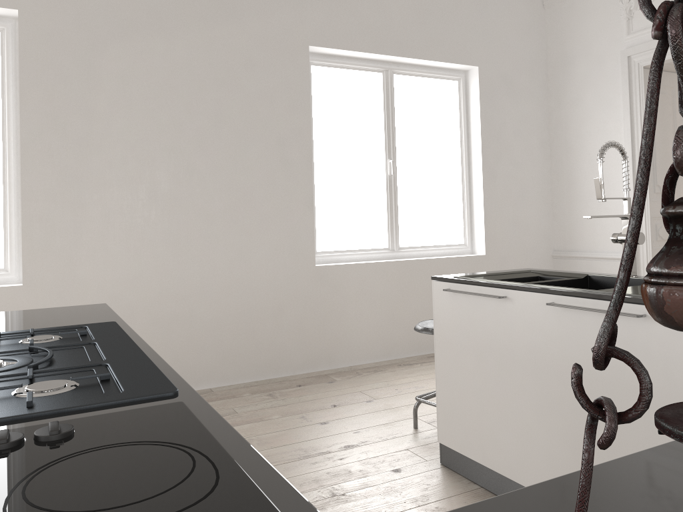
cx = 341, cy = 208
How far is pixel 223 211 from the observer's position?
14.3 ft

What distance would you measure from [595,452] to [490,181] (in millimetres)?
3753

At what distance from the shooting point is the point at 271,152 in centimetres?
455

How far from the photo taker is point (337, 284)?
188 inches

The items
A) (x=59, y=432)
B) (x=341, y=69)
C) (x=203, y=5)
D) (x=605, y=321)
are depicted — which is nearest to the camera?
(x=605, y=321)

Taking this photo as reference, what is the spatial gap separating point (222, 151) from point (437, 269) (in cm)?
217

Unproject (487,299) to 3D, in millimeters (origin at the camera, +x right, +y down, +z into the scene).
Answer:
(614, 378, 2471)

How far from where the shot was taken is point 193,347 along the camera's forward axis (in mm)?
4223

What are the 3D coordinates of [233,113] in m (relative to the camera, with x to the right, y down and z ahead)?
(-0.81, -0.71, 4.42)

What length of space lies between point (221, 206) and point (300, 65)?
1301mm

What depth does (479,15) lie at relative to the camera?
5573 mm

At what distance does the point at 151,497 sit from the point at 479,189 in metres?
5.23

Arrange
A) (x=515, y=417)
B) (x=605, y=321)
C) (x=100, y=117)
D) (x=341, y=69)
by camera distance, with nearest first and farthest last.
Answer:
(x=605, y=321)
(x=515, y=417)
(x=100, y=117)
(x=341, y=69)

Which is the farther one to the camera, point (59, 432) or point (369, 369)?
point (369, 369)

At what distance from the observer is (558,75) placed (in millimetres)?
5827

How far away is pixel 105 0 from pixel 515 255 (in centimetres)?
412

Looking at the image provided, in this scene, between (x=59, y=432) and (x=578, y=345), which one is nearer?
(x=59, y=432)

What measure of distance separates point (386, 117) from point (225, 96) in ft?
5.00

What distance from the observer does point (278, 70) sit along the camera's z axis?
4.61 m

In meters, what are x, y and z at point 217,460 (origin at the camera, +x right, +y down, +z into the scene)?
(-0.14, 0.27, 0.64)

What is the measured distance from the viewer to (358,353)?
15.9ft

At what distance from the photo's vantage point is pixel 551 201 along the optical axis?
19.4 ft

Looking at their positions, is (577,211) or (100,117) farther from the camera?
(577,211)
